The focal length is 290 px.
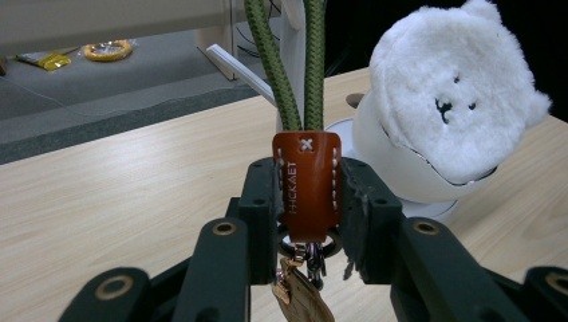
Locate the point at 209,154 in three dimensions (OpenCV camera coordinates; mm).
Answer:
(-87, -7, 339)

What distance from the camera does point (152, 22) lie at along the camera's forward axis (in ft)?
4.103

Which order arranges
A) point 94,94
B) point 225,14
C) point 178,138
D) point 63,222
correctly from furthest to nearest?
point 94,94 > point 225,14 > point 178,138 > point 63,222

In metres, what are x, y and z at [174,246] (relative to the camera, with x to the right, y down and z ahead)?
(-0.096, 0.074, 0.254)

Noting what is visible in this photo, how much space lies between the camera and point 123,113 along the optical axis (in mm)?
1415

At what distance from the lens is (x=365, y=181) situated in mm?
86

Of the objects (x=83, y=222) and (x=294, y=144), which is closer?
(x=294, y=144)

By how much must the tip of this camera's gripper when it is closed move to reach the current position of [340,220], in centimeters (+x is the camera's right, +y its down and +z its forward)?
(0.9, 1.2, -2.0)

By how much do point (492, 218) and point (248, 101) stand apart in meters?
0.331

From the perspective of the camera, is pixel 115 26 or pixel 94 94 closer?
pixel 115 26

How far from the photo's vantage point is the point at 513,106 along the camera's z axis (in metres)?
0.238

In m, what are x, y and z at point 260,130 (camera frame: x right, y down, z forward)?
(-0.031, -0.039, 0.377)

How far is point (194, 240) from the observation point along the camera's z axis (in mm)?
258

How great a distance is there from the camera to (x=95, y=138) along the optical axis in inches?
50.29

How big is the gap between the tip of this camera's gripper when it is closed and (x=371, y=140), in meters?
0.160

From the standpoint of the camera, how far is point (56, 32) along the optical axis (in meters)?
1.112

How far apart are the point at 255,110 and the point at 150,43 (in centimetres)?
195.3

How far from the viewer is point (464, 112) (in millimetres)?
238

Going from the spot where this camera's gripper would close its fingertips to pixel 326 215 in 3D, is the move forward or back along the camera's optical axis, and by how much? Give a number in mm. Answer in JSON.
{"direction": "back", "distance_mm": 20}

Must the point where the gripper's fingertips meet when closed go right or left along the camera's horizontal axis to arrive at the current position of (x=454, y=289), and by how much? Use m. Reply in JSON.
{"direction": "right", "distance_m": 0.021}

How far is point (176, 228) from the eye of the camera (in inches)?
10.47

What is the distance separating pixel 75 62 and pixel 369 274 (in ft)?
7.098

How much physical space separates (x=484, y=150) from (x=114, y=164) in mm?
361

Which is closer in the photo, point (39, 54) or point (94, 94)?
point (94, 94)

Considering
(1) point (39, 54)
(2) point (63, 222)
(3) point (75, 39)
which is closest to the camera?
(2) point (63, 222)

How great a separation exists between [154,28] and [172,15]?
97 millimetres

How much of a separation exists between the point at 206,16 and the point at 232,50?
0.254m
